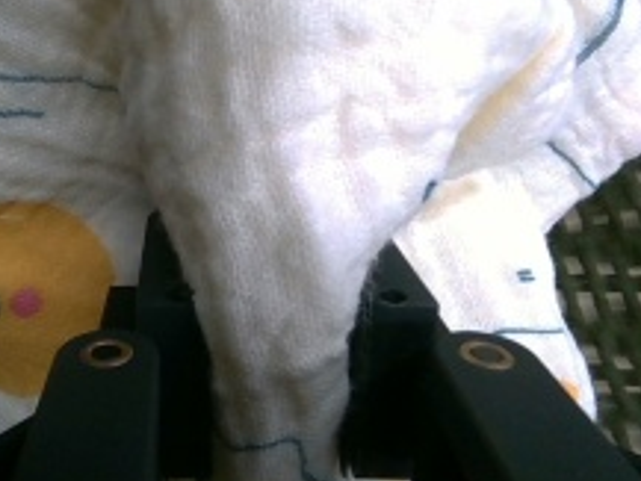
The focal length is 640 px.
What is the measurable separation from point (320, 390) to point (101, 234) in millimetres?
40

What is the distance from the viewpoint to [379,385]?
8.1 centimetres

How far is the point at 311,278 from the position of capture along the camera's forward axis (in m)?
0.07

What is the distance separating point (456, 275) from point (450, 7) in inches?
2.04

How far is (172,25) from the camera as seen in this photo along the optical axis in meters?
0.07

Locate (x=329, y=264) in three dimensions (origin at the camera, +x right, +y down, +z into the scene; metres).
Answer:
(0.001, 0.003, 0.075)

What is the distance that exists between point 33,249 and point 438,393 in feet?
0.19

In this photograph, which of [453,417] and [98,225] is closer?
[453,417]

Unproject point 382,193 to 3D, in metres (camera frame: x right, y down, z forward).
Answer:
(0.007, -0.006, 0.079)

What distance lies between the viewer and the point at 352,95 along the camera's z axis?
7.6 centimetres

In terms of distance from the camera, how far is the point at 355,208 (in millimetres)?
77

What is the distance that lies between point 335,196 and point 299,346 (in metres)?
0.02

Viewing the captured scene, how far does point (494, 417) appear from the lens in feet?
0.22

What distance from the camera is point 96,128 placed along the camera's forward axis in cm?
8.6

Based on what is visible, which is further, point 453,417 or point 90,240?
point 90,240

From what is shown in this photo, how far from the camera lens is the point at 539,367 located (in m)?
0.08

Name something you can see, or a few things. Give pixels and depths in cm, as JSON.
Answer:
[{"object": "white printed cloth", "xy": [285, 110], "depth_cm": 7.3}]
